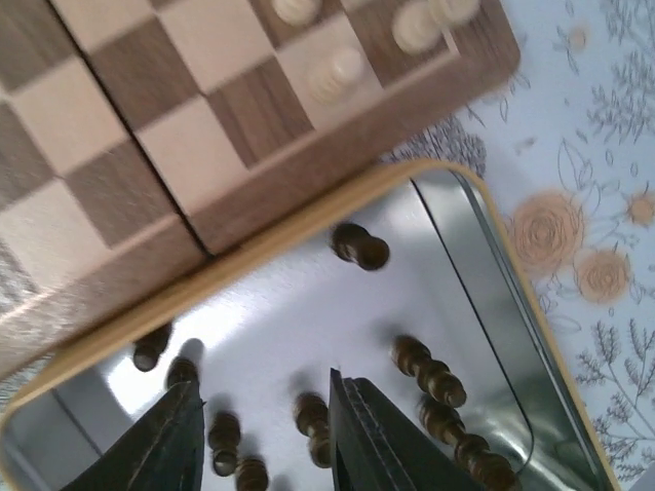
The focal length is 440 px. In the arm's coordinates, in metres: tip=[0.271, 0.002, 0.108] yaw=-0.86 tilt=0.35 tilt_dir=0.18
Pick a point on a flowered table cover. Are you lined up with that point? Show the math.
Flowered table cover: pixel (577, 141)
Where the gripper would land: (238, 294)
Offset right in the image: about 0.162 m
Offset up in the image: about 0.065 m
Image right, in the arm's axes = (cos(yaw), sin(yaw)) = (cos(-0.86), sin(-0.86)) = (0.652, -0.758)
Image up, in the arm's axes = (-sin(yaw), cos(yaw)) = (0.758, 0.652)
Move = offset right * image right + offset up * image up = 0.162 * (0.652, -0.758) + 0.065 * (0.758, 0.652) = (0.155, -0.080) m
Goal = tip + move = (0.271, 0.002) + (0.155, -0.080) = (0.426, -0.078) m
Length of the move = sqrt(0.155^2 + (-0.080)^2) = 0.174 m
Lined up (within 0.02 m)? 0.174 >= 0.02, so no
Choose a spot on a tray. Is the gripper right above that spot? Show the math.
Tray: pixel (284, 315)
Where the gripper would land: (238, 294)
Offset right in the image: about 0.021 m
Offset up in the image: about -0.011 m
Image right, in the arm's axes = (cos(yaw), sin(yaw)) = (cos(-0.86), sin(-0.86)) = (0.652, -0.758)
Image up, in the arm's axes = (-sin(yaw), cos(yaw)) = (0.758, 0.652)
Move = offset right * image right + offset up * image up = 0.021 * (0.652, -0.758) + (-0.011) * (0.758, 0.652) = (0.005, -0.023) m
Goal = tip + move = (0.271, 0.002) + (0.005, -0.023) = (0.276, -0.021) m
Length of the move = sqrt(0.005^2 + (-0.023)^2) = 0.024 m
Lined up (within 0.02 m)? 0.024 >= 0.02, so no
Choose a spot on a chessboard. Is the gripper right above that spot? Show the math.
Chessboard: pixel (254, 134)
Where the gripper would land: (238, 294)
Offset right in the image: about 0.006 m
Offset up in the image: about 0.065 m
Image right, in the arm's axes = (cos(yaw), sin(yaw)) = (cos(-0.86), sin(-0.86)) = (0.652, -0.758)
Image up, in the arm's axes = (-sin(yaw), cos(yaw)) = (0.758, 0.652)
Move = offset right * image right + offset up * image up = 0.006 * (0.652, -0.758) + 0.065 * (0.758, 0.652) = (0.053, 0.038) m
Goal = tip + move = (0.271, 0.002) + (0.053, 0.038) = (0.324, 0.040) m
Length of the move = sqrt(0.053^2 + 0.038^2) = 0.065 m
Lined up (within 0.02 m)? 0.065 >= 0.02, so no
